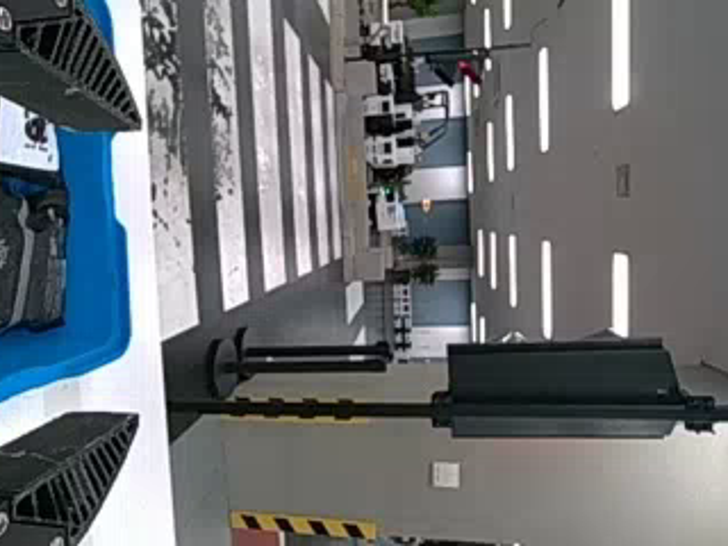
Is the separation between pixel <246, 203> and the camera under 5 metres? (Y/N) Y
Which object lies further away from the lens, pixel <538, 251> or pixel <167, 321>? pixel <538, 251>
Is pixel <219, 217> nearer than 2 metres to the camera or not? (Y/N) N
